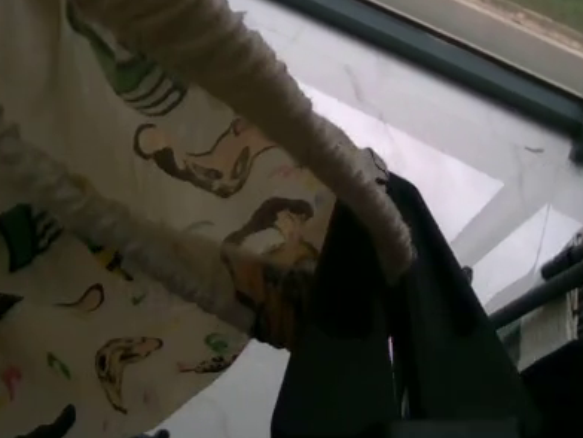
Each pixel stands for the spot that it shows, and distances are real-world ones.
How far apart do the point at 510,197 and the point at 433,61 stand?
412mm

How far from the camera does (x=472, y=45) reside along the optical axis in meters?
1.227

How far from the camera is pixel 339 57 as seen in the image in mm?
1248

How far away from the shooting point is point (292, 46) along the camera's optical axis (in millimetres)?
1248

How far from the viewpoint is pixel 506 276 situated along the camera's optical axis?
105.1 cm

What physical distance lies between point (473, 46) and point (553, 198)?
1.485ft

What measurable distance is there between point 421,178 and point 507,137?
288 millimetres

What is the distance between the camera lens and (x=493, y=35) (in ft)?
3.887

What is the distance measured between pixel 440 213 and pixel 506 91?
1.321 feet

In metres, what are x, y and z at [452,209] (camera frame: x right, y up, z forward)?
(0.385, 0.023, 1.106)

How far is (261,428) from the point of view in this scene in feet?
2.970

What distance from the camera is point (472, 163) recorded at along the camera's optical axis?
115.9 centimetres

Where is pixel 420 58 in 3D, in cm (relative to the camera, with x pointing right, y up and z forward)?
(34.8, 43.0, 124.6)

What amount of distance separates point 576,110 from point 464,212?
1.439 ft

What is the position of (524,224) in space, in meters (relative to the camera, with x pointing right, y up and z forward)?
(0.561, -0.013, 1.105)

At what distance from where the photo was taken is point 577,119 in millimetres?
1179

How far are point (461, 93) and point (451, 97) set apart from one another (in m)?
0.037

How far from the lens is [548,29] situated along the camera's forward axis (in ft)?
3.636
